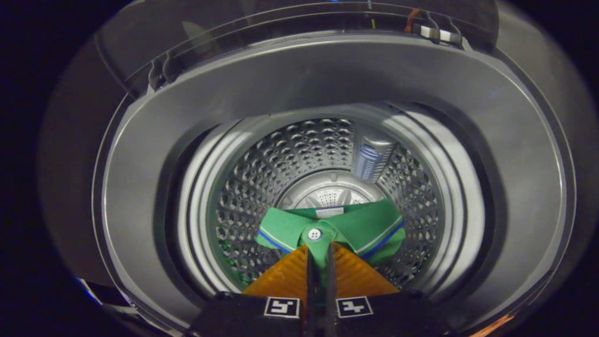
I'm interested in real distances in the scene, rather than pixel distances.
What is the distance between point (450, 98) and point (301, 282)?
0.19m

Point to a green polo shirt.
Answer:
[353,229]

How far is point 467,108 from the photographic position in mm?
103

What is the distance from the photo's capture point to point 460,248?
9.7 cm

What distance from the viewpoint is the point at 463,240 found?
0.322 feet

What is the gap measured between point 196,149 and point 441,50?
244mm

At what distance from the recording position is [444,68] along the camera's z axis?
89 millimetres

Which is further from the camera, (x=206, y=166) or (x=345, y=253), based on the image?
(x=206, y=166)

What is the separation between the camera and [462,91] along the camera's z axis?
9.7 cm

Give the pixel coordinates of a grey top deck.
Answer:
(329, 79)

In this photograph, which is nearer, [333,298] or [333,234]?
[333,298]

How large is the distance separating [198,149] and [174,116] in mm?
55

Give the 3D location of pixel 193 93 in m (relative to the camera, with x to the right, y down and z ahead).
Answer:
(-0.086, -0.067, 0.122)

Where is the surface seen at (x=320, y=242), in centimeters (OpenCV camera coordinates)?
(1.5, 6.4, 13.5)

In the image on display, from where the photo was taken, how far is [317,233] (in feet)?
0.46

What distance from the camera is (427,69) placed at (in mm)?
96

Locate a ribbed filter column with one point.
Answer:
(374, 153)

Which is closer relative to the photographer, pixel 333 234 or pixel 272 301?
pixel 272 301

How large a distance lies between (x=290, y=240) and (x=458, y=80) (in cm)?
20.3

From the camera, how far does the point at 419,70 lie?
99 millimetres

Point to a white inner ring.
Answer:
[199, 192]
